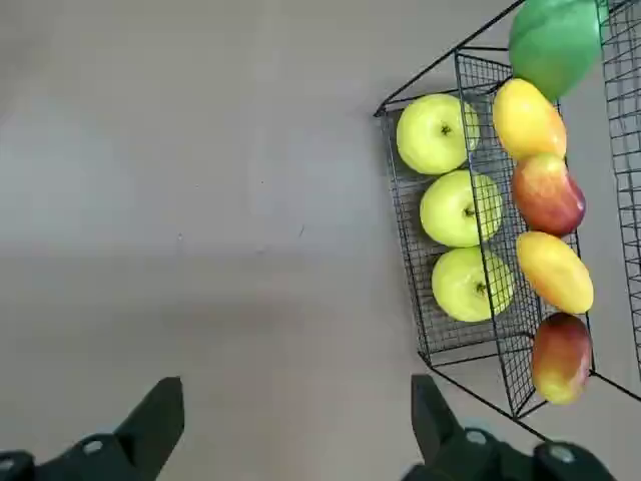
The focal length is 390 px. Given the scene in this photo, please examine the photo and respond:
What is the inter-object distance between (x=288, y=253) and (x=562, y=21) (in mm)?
438

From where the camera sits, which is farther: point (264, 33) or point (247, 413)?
point (247, 413)

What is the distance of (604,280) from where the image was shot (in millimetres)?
625

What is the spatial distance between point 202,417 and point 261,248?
29.6cm

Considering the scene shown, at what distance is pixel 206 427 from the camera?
2.078 feet

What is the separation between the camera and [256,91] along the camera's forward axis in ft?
1.96

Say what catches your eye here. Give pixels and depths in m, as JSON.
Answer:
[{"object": "fruit shelf", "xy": [407, 226], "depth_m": 0.614}, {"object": "green fruit", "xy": [554, 43], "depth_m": 0.340}]

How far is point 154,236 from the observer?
0.61 meters

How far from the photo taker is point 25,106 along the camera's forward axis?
593 mm

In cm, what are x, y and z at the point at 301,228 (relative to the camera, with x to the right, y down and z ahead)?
(-3.1, -2.1, 61.5)

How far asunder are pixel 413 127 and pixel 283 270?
287mm

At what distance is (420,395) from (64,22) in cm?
73.3

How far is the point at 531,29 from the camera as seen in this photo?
34.6cm

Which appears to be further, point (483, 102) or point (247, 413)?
point (247, 413)

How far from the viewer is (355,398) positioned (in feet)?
2.08

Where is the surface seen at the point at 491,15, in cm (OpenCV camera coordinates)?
(26.1, -34.9, 59.2)

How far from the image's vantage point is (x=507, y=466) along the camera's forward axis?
91 millimetres
